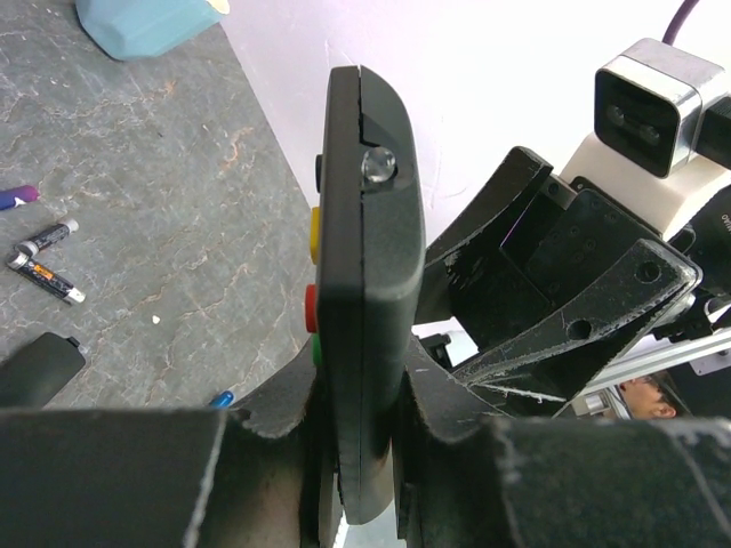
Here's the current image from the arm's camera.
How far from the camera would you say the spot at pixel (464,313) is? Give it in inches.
Approximately 9.8 in
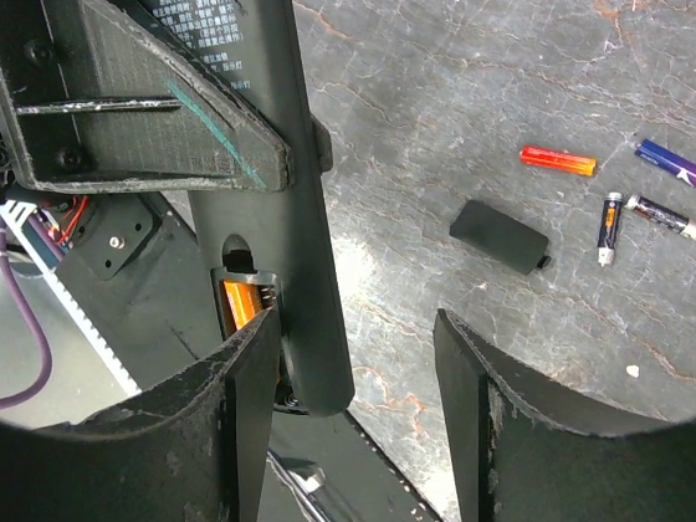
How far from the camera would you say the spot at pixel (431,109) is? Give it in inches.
Approximately 12.7 in
